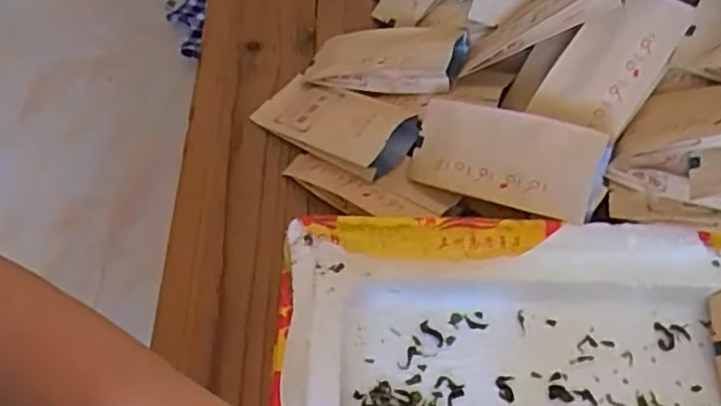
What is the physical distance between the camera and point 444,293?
1.182 ft

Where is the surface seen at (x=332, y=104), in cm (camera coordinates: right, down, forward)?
(-1.9, -6.5, 44.6)

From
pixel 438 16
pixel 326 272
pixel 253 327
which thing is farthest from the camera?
pixel 438 16

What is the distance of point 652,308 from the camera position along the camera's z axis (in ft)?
1.192

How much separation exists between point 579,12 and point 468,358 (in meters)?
0.205

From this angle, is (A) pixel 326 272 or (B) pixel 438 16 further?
(B) pixel 438 16

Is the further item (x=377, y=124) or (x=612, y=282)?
(x=377, y=124)

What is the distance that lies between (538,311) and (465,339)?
0.140 ft

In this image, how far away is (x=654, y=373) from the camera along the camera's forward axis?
0.348 metres

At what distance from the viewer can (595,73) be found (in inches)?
15.29

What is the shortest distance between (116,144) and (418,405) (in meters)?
1.189

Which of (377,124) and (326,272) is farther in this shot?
(377,124)

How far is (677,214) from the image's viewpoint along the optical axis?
0.362m

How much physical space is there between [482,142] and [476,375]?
0.426ft

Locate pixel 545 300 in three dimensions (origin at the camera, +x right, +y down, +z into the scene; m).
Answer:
(0.098, 0.052, 0.361)

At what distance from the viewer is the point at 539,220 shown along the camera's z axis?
0.358m

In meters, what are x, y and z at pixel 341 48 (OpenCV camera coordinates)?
(-0.014, -0.110, 0.479)

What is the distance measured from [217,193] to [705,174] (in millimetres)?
280

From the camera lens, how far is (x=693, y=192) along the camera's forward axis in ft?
1.134

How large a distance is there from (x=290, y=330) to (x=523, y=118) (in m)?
0.173

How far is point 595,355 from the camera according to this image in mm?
352

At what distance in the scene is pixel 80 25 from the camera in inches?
49.50

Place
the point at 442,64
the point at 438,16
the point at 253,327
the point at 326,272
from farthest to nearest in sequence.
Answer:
the point at 438,16
the point at 442,64
the point at 253,327
the point at 326,272
